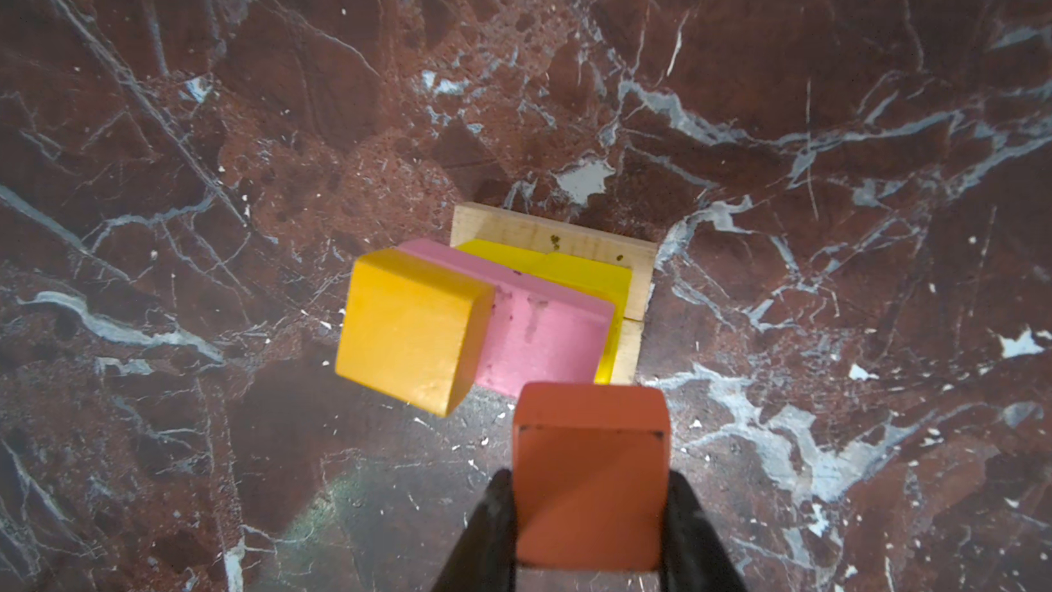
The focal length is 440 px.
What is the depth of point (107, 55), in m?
0.194
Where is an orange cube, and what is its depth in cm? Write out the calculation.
Pixel: (592, 433)
Edge pixels: (512, 474), (667, 480)
Apparent size = sqrt((667 - 512)**2 + (480 - 474)**2) = 155 px
Physical size ~ 2.9 cm
Depth = focal length * physical size / apparent size = 440 * 2.9 / 155 = 8.2 cm
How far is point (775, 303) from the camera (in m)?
0.159
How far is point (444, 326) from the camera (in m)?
0.099
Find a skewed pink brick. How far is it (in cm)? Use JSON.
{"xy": [549, 323], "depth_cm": 11.0}
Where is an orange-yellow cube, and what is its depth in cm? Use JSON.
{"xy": [416, 307], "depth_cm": 10.0}
